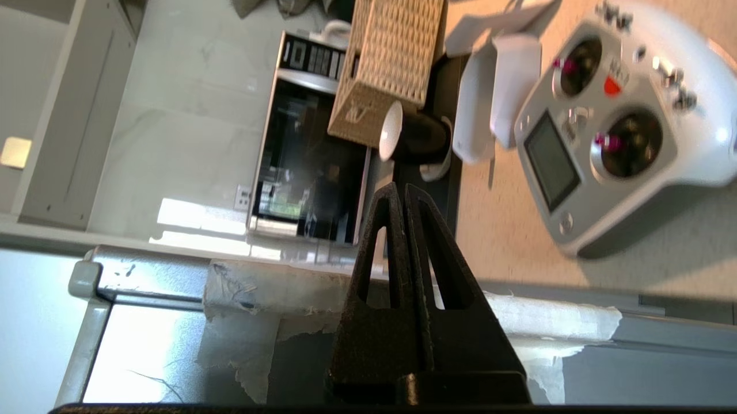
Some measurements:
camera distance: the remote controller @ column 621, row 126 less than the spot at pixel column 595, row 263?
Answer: yes
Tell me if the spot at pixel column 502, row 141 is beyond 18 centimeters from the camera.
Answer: yes
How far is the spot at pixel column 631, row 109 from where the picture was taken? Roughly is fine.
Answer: The camera is 25 centimeters from the spot at pixel column 631, row 109.
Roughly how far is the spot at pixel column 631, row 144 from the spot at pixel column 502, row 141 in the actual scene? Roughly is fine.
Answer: I get 16 centimeters.
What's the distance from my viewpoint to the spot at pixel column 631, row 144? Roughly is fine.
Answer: Roughly 24 centimeters.
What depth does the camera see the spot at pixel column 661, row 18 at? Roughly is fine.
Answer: It's roughly 24 centimeters from the lens.
